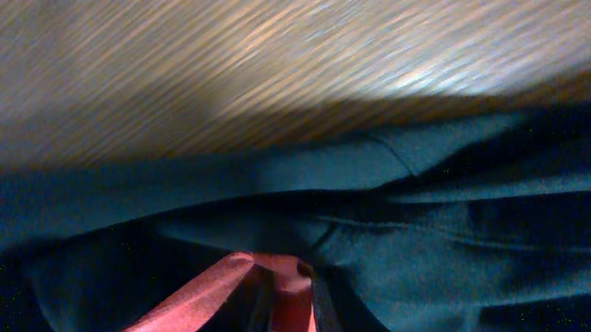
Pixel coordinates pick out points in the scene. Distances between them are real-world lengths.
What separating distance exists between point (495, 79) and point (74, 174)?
126 mm

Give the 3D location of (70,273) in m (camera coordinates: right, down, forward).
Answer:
(-0.072, 0.035, 0.096)

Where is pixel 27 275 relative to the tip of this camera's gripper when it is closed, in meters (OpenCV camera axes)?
(-0.088, 0.002, 0.004)

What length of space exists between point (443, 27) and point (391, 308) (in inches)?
3.23

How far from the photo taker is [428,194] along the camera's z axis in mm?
81

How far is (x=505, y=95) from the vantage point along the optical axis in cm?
8.3

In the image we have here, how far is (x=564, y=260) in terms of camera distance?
83 mm

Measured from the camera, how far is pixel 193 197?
0.088 meters

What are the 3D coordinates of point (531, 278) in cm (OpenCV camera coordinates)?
(6.9, 3.3, 8.5)

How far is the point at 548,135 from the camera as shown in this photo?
7.9 centimetres

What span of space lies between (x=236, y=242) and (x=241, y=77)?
48 mm

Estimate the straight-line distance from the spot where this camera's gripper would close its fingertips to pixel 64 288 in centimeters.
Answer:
7.5

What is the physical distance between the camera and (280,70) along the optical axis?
83mm

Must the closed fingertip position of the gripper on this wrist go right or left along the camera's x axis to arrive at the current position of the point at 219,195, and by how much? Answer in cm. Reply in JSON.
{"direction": "left", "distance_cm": 2.1}

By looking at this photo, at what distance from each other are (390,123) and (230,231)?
56 mm

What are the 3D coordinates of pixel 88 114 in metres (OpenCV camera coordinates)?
(-0.060, -0.015, 0.087)

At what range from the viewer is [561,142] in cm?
7.8

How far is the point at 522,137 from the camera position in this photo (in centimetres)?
7.9

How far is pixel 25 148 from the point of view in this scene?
8.9 cm

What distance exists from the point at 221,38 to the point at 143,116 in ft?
0.104

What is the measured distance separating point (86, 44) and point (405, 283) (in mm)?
113
